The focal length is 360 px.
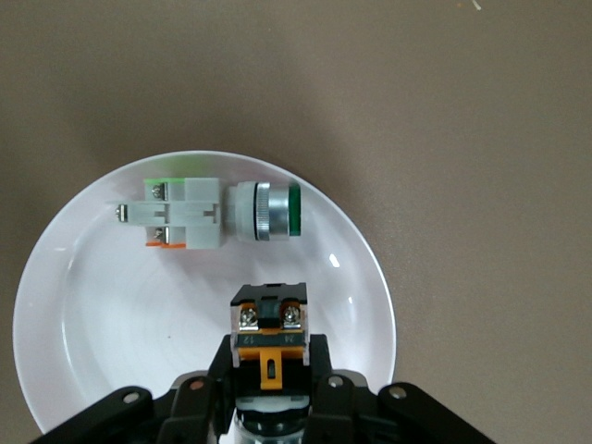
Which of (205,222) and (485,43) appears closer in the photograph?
(205,222)

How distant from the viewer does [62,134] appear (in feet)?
0.588

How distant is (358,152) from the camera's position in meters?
0.179

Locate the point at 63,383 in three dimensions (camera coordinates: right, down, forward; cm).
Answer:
(-12.1, 8.3, 18.3)

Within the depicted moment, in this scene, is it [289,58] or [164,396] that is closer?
[164,396]

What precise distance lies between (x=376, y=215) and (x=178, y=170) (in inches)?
3.88

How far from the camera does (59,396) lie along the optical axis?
182 mm

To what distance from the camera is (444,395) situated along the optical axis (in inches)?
7.48

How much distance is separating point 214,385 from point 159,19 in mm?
169

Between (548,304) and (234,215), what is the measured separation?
6.61 inches

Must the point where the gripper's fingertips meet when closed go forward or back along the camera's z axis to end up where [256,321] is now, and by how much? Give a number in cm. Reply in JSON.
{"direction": "back", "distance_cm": 3.8}

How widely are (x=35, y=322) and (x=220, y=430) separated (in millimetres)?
120

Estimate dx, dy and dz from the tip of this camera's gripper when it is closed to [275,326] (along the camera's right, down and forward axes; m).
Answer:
(0.003, -0.024, -0.039)

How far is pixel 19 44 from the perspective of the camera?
6.91 inches

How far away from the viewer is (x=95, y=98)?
178mm

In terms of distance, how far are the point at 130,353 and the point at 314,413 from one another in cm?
13.1

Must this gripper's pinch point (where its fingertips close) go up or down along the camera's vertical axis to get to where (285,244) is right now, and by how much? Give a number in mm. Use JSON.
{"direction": "up", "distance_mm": 49}

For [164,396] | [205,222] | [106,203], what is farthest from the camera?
[106,203]

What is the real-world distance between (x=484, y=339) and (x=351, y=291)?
78 mm

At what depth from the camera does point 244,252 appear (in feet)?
0.590

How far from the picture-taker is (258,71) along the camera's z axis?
0.176m

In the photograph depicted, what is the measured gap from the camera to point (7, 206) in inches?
7.20

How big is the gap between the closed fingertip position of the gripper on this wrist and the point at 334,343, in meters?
0.034

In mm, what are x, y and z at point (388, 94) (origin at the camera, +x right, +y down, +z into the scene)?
(45, -64, 177)

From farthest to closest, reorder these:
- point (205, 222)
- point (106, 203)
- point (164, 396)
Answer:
1. point (106, 203)
2. point (205, 222)
3. point (164, 396)

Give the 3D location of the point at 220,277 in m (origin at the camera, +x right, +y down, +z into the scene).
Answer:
(-0.039, 0.027, 0.182)

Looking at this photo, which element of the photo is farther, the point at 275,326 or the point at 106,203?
the point at 106,203
